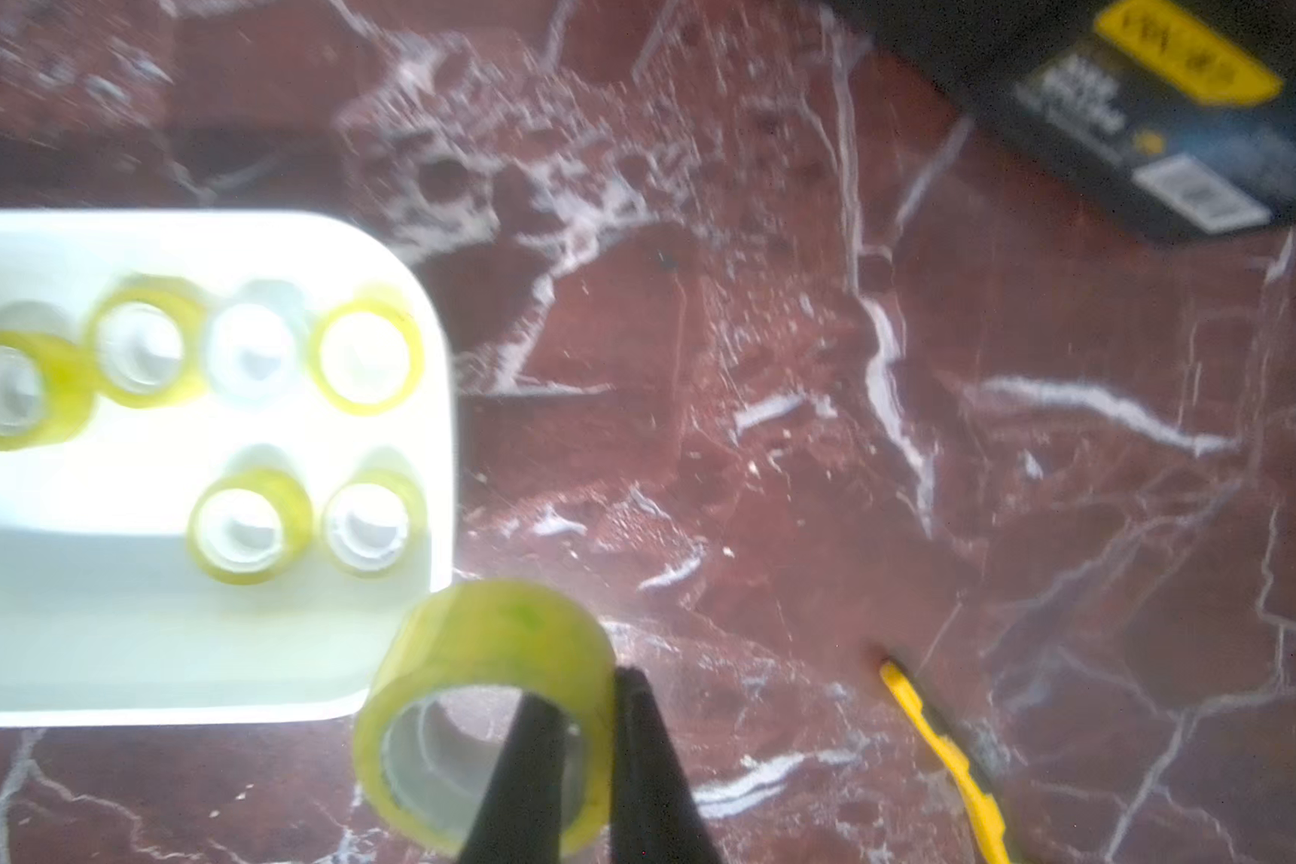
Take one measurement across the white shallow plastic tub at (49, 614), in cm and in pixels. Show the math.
Physical span ≈ 16.5 cm
Opposite edges: (163, 212), (163, 722)
Span in pixels = 722 − 212 = 510 px
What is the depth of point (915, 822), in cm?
26.0
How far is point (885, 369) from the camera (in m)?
0.245
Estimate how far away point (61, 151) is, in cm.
23.0
